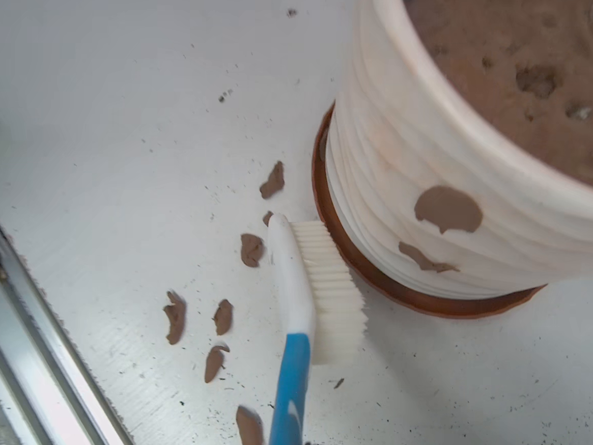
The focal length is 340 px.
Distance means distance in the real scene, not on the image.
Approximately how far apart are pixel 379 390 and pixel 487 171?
0.593 ft

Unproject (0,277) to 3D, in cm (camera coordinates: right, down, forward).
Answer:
(-22.8, 3.9, 23.3)

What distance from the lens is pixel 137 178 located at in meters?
0.275

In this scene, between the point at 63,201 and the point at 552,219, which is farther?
the point at 63,201

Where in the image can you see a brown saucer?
[438, 305]

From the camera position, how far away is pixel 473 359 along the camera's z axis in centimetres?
27.1

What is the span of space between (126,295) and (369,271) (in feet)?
0.603

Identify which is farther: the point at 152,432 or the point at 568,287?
the point at 568,287

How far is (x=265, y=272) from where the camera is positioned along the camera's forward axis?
10.52 inches

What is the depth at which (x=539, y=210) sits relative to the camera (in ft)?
0.424

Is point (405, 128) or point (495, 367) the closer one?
point (405, 128)

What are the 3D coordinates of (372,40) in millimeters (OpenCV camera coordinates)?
(28, -65, 146)

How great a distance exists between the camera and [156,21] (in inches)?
12.81

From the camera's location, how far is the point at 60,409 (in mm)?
213

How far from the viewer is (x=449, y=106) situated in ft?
0.409

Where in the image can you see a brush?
[295, 315]

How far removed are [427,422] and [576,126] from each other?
19.3 centimetres

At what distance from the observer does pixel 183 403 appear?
0.748 feet

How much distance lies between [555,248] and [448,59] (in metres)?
0.107
